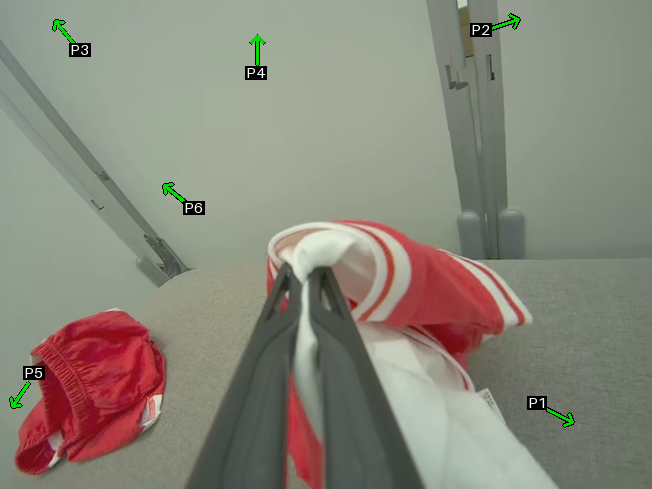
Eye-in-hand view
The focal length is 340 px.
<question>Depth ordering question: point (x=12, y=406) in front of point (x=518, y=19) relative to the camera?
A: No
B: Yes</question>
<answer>A</answer>
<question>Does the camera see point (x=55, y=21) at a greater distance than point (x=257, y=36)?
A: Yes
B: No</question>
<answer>A</answer>
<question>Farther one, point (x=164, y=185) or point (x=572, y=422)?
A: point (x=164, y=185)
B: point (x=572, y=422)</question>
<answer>A</answer>
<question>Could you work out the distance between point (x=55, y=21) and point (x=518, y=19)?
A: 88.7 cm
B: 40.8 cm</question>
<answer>A</answer>
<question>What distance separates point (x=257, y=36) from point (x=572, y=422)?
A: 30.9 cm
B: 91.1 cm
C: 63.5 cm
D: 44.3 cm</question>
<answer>C</answer>
